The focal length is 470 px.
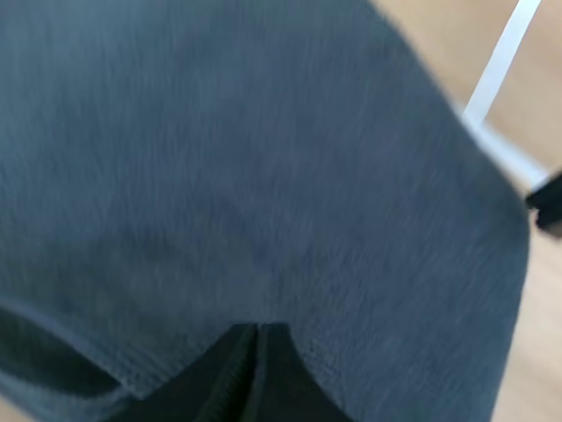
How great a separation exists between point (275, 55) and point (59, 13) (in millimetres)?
72

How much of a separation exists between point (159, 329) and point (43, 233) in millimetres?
44

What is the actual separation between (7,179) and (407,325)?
0.429ft

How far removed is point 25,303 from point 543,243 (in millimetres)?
222

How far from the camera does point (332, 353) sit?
142 millimetres

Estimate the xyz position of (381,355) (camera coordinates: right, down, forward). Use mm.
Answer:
(32, 46, 144)

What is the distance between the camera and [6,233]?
136 millimetres

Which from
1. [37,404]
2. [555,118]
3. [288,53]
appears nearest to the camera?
[37,404]

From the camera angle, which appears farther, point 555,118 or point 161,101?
point 555,118

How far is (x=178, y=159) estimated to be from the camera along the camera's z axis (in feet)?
0.513

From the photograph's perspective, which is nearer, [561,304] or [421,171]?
[421,171]

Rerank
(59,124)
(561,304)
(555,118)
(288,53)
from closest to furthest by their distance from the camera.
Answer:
(59,124) < (288,53) < (561,304) < (555,118)

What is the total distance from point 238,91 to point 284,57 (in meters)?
0.022

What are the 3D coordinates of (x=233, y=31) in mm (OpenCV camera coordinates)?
(-17, -64, 168)

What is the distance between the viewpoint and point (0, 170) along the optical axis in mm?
140

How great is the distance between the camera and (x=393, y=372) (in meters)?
0.142

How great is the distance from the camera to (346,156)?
0.170 meters

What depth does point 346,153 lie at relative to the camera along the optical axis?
0.558 ft

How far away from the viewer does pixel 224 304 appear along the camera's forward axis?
5.57 inches

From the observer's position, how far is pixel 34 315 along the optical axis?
0.427ft

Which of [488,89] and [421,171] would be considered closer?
[421,171]

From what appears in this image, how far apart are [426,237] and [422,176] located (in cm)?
2.5

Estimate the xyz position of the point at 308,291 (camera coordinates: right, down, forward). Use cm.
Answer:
(0.9, 2.6, 14.9)
